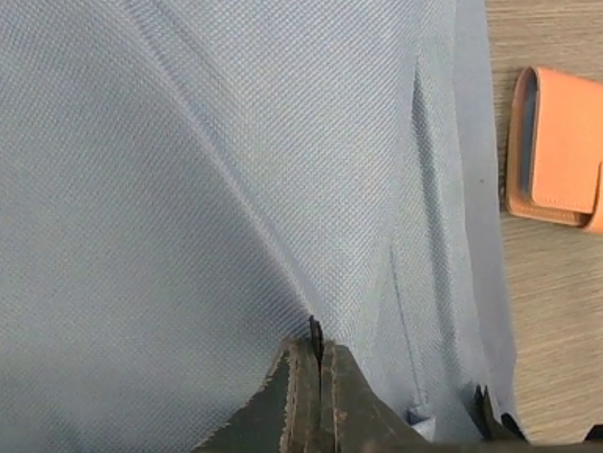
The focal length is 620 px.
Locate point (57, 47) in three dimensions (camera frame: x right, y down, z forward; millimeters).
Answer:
(-57, -42, 151)

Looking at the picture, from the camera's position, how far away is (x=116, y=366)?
6.38 inches

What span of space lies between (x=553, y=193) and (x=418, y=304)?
15.5 cm

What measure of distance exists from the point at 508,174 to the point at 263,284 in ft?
0.678

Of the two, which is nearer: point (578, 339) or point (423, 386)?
point (423, 386)

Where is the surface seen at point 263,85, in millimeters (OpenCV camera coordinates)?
(-9, -34, 156)

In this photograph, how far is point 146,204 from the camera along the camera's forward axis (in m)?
0.157

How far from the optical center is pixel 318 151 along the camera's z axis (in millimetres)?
160

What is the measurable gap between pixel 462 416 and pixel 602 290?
7.56 inches

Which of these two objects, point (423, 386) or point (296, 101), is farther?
point (423, 386)

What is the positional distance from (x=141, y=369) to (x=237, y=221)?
0.156 ft

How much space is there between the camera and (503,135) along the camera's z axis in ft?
1.072

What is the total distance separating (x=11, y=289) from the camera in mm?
160

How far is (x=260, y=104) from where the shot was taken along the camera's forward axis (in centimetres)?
15.6

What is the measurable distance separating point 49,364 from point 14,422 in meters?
0.018

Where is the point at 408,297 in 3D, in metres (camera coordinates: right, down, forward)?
(0.033, 0.022, 0.190)

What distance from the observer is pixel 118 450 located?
0.163 m

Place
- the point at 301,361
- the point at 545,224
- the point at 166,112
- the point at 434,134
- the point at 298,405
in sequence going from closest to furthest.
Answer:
the point at 298,405 < the point at 301,361 < the point at 166,112 < the point at 434,134 < the point at 545,224

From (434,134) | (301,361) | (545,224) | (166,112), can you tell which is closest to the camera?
(301,361)

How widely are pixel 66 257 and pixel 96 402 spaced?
0.039m

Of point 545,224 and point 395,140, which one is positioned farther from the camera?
point 545,224

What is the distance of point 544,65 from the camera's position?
33.5 cm

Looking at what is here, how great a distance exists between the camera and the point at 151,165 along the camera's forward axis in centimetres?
15.5
